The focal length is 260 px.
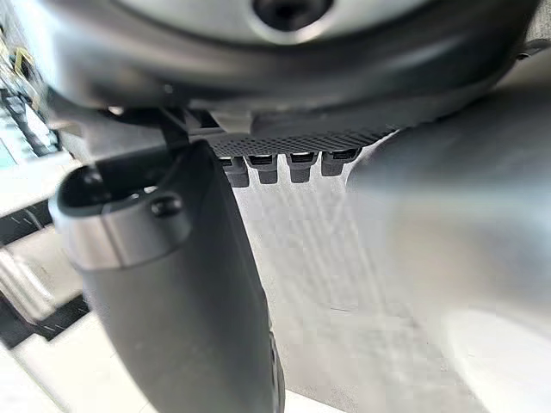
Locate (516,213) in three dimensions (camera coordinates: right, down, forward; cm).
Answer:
(5.7, 0.1, 6.2)

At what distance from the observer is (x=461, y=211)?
0.231 ft

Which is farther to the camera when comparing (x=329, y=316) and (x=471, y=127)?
(x=329, y=316)

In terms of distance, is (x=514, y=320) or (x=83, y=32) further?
(x=514, y=320)

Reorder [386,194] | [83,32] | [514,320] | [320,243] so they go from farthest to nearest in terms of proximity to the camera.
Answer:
1. [320,243]
2. [386,194]
3. [514,320]
4. [83,32]

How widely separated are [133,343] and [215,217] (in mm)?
32

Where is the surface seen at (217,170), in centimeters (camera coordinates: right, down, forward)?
(-1.6, -1.0, 6.5)

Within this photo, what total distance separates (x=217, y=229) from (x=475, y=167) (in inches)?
2.68

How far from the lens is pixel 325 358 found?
3.164 feet

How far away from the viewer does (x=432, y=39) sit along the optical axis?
0.141 feet

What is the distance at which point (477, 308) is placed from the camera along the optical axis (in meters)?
0.074

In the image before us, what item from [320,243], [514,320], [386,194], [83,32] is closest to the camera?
[83,32]

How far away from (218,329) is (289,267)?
2.702ft

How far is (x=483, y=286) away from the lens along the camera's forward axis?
7.1 centimetres

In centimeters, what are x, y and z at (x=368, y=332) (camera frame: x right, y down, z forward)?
(26.3, 36.4, 77.7)

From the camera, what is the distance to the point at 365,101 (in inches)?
2.03

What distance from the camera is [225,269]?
0.205ft

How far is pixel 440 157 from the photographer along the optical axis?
0.248 feet

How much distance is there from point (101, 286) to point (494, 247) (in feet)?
0.299

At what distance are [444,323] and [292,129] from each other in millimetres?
81

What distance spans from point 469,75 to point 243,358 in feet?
0.267

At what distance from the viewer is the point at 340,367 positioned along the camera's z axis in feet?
3.051

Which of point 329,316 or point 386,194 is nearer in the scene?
point 386,194
